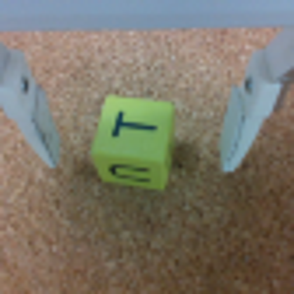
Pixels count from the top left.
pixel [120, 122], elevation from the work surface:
35 mm.
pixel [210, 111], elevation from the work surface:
0 mm.
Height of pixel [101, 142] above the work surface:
35 mm.
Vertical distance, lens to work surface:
181 mm.
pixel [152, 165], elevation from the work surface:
29 mm.
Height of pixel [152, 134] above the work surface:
35 mm.
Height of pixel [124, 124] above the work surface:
35 mm.
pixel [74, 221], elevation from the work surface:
0 mm.
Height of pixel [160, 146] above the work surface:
35 mm.
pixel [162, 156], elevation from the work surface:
34 mm.
